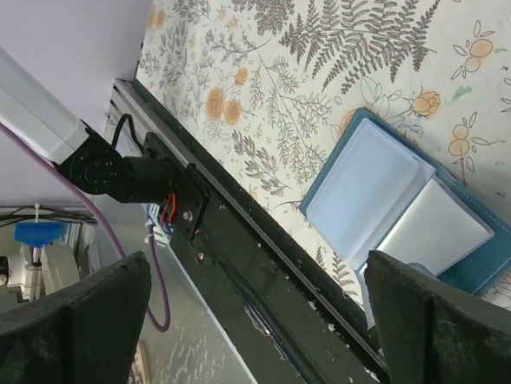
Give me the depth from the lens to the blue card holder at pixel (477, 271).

About 8.1 in.

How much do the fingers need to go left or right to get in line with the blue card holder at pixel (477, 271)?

4.8 in to the right.

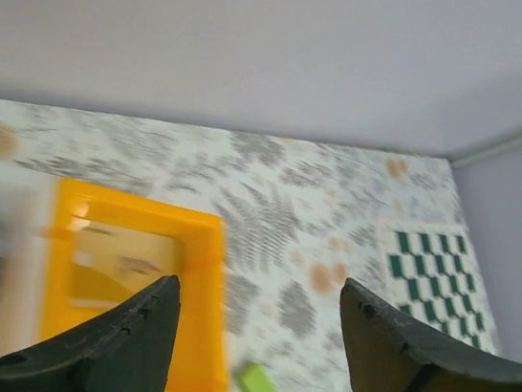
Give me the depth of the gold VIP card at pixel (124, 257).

About 11.4 in.

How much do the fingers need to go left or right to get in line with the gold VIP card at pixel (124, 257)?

3.7 in to the left.

